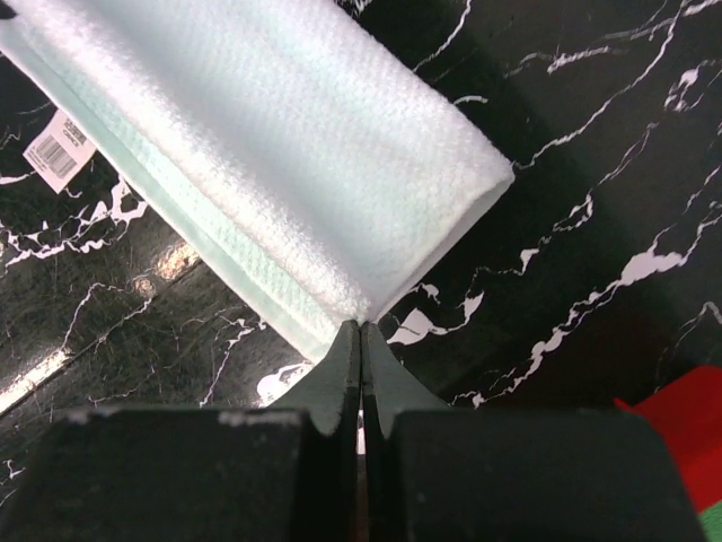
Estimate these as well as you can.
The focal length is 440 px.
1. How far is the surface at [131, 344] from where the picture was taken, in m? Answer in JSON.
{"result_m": 0.230}
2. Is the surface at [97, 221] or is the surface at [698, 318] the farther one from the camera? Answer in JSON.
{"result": "surface at [97, 221]"}
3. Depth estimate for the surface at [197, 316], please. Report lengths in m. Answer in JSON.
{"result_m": 0.225}
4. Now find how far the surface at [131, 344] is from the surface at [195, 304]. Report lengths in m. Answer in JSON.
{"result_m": 0.043}
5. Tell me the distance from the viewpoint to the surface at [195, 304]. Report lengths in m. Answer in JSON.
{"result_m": 0.225}
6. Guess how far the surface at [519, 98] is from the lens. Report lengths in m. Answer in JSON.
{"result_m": 0.202}
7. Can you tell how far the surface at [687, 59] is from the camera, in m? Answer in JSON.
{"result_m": 0.193}
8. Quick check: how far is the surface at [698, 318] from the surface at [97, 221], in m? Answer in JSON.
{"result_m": 0.296}
